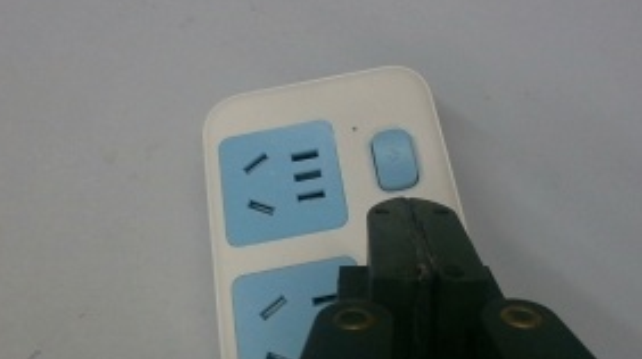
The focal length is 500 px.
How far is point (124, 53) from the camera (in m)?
0.20
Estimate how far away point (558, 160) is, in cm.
16.8
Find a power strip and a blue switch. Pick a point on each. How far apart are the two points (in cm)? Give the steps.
Power strip: pixel (326, 146), depth ≈ 14.4 cm
Blue switch: pixel (392, 148), depth ≈ 14.1 cm
Gap across the image ≈ 1.9 cm
Depth gap = 14.4 − 14.1 = 0.3 cm
Total distance = √(gap across the image² + depth gap²) = √(1.9² + 0.3²) = 1.9 cm
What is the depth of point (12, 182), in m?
0.18
